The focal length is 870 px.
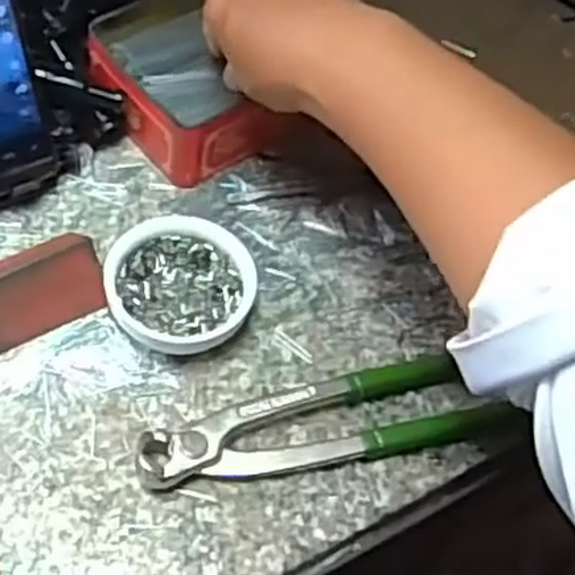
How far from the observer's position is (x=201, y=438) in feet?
1.269

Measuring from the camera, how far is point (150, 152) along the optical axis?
495 millimetres

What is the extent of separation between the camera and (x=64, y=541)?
0.367 metres

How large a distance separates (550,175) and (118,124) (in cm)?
25.5

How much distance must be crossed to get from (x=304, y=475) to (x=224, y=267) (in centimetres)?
11.0

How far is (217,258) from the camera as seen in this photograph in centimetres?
44.2

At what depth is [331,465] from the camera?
16.05 inches

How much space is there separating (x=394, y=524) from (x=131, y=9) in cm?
31.9

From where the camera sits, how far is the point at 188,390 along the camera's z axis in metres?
0.418

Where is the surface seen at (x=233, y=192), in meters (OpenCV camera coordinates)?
(-0.032, -0.054, 0.490)

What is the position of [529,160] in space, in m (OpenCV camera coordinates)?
(0.087, -0.047, 0.333)

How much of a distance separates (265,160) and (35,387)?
0.193 meters

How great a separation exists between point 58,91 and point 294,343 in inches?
7.24

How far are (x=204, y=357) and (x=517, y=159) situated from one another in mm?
177

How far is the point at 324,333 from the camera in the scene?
0.448 m

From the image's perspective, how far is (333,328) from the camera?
17.77 inches

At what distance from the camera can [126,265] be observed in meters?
0.433

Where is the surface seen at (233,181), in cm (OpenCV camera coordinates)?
(-3.2, -6.0, 49.4)
